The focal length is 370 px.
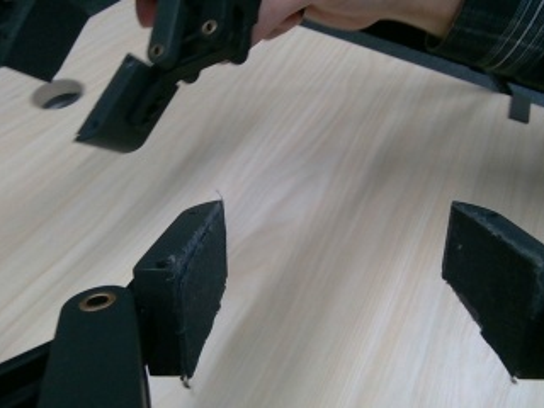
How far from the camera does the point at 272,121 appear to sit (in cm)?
37.3

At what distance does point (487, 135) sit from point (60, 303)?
40.3cm

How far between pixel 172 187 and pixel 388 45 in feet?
1.095

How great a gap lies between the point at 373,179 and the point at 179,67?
219 millimetres

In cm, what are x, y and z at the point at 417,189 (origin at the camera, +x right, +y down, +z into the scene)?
(13.1, -1.3, 32.1)

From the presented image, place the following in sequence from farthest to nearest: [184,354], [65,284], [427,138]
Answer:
[427,138] > [65,284] > [184,354]

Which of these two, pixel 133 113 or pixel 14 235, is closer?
pixel 133 113

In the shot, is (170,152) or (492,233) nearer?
(492,233)

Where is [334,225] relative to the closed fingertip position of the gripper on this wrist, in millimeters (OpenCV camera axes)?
(32, 10, 188)

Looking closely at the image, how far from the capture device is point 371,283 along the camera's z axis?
0.887 ft

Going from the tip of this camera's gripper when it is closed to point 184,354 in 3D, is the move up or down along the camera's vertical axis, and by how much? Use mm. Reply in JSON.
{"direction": "down", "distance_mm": 22}

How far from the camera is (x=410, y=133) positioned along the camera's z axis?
362mm

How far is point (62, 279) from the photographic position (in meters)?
0.276

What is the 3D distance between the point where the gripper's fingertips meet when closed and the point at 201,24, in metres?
0.104

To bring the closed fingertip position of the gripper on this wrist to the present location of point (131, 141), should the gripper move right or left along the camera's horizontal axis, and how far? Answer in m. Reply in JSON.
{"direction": "left", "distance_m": 0.077}

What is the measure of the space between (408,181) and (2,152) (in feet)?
1.195

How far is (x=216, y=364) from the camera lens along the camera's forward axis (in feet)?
0.787

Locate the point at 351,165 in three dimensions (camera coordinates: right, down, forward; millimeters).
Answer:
(74, -36, 338)

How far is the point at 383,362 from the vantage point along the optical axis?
0.779 ft

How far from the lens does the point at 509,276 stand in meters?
0.072

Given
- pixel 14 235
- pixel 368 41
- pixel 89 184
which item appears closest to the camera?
pixel 14 235

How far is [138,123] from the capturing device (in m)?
0.155

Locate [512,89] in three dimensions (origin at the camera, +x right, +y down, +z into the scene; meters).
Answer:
(0.279, -0.133, 0.402)

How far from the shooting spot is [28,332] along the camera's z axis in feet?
0.835

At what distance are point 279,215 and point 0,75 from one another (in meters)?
0.341

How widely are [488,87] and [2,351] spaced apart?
0.504m

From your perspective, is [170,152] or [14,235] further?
[170,152]
